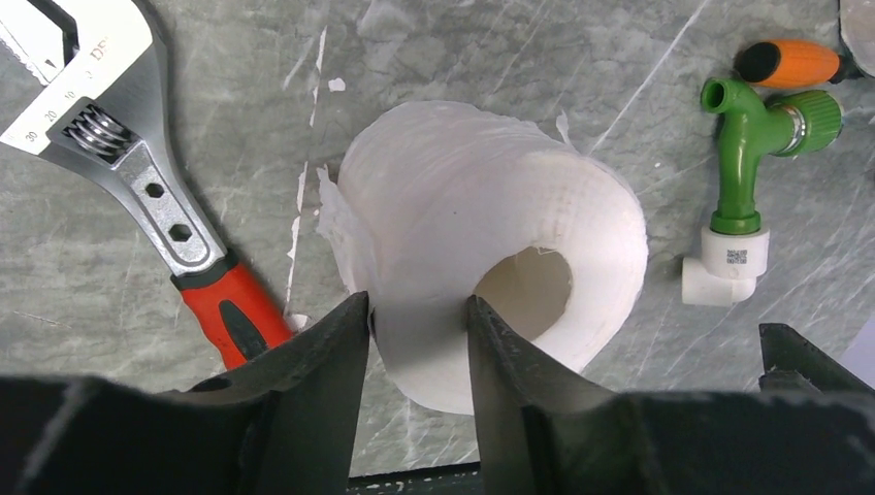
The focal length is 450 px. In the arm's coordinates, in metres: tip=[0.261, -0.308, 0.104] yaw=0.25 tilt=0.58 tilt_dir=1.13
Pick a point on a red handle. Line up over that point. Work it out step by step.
Red handle: pixel (245, 327)
Where the gripper would land: (418, 302)
Error right in the image ≈ -0.061 m
Error up in the image ≈ -0.048 m
Image right, in the arm's axes = (cos(yaw), sin(yaw)) = (cos(0.25), sin(0.25)) = (0.969, 0.247)
Image up, in the arm's axes = (-sin(yaw), cos(yaw)) = (-0.247, 0.969)
Move = error right · image right + error up · image up = -0.061 · (0.969, 0.247) + (-0.048) · (-0.247, 0.969) = (-0.047, -0.062) m
Goal = tip + move = (0.261, -0.308) + (-0.047, -0.062) = (0.214, -0.370) m
Distance to move = √((-0.047)² + (-0.062)²) = 0.078 m
Lined up to begin with (within 0.02 m)? 0.078 ≥ 0.02, so no
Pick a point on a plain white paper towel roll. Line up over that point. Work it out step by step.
Plain white paper towel roll: pixel (468, 206)
Where the gripper would land: (418, 302)
Error right in the image ≈ 0.010 m
Error up in the image ≈ 0.037 m
Image right, in the arm's axes = (cos(yaw), sin(yaw)) = (cos(0.25), sin(0.25)) = (0.969, 0.247)
Image up, in the arm's axes = (-sin(yaw), cos(yaw)) = (-0.247, 0.969)
Move = error right · image right + error up · image up = 0.010 · (0.969, 0.247) + 0.037 · (-0.247, 0.969) = (0.001, 0.038) m
Goal = tip + move = (0.261, -0.308) + (0.001, 0.038) = (0.262, -0.270) m
Distance to move = √(0.001² + 0.038²) = 0.038 m
Lined up to begin with (within 0.02 m)? 0.038 ≥ 0.02, so no
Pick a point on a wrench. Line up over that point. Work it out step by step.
Wrench: pixel (92, 124)
Where the gripper would land: (418, 302)
Error right in the image ≈ -0.097 m
Error up in the image ≈ 0.051 m
Image right, in the arm's axes = (cos(yaw), sin(yaw)) = (cos(0.25), sin(0.25)) = (0.969, 0.247)
Image up, in the arm's axes = (-sin(yaw), cos(yaw)) = (-0.247, 0.969)
Move = error right · image right + error up · image up = -0.097 · (0.969, 0.247) + 0.051 · (-0.247, 0.969) = (-0.107, 0.025) m
Goal = tip + move = (0.261, -0.308) + (-0.107, 0.025) = (0.154, -0.283) m
Distance to move = √((-0.107)² + 0.025²) = 0.110 m
Lined up to begin with (within 0.02 m)? 0.110 ≥ 0.02, so no
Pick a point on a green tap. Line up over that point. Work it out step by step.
Green tap: pixel (791, 128)
Where the gripper would land: (418, 302)
Error right in the image ≈ 0.255 m
Error up in the image ≈ 0.033 m
Image right, in the arm's axes = (cos(yaw), sin(yaw)) = (cos(0.25), sin(0.25)) = (0.969, 0.247)
Image up, in the arm's axes = (-sin(yaw), cos(yaw)) = (-0.247, 0.969)
Move = error right · image right + error up · image up = 0.255 · (0.969, 0.247) + 0.033 · (-0.247, 0.969) = (0.239, 0.095) m
Goal = tip + move = (0.261, -0.308) + (0.239, 0.095) = (0.500, -0.213) m
Distance to move = √(0.239² + 0.095²) = 0.257 m
Lined up to begin with (within 0.02 m)? 0.257 ≥ 0.02, so no
